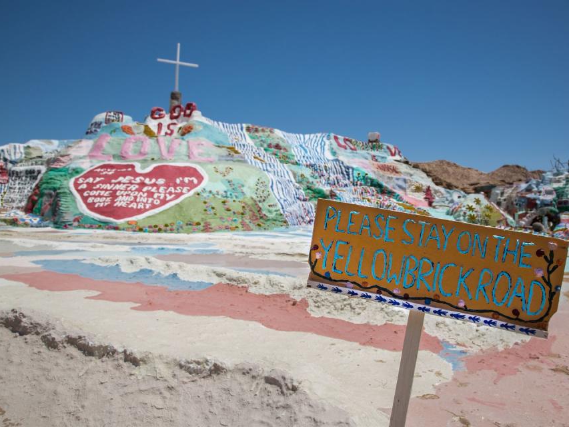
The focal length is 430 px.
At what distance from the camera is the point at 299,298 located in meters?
6.23

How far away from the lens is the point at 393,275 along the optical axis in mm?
2589

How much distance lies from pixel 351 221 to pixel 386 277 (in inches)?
16.3

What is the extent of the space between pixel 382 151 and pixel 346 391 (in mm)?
31849

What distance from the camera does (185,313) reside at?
529 cm

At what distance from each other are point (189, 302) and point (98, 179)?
14.4 meters

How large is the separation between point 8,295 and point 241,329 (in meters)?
3.07

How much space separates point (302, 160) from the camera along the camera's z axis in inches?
1121

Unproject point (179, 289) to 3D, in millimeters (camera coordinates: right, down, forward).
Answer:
(-1605, 1155, 6577)

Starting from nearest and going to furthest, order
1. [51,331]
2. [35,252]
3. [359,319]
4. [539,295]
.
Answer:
[539,295]
[51,331]
[359,319]
[35,252]

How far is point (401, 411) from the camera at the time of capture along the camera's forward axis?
2518 mm

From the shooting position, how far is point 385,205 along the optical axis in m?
24.5

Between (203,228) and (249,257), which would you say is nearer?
(249,257)

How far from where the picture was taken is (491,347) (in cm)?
466

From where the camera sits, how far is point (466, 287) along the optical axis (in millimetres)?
2513

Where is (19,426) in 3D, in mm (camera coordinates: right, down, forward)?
(-1979, 1594, 3260)

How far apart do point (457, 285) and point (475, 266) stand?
0.15 meters

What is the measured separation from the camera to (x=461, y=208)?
2289 centimetres

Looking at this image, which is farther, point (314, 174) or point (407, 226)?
point (314, 174)

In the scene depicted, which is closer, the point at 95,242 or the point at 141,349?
the point at 141,349

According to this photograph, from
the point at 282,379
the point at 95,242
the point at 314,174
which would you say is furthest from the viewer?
the point at 314,174

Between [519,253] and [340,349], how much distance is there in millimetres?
2362

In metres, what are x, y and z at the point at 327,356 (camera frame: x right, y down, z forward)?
(0.42, 1.39, 4.15)
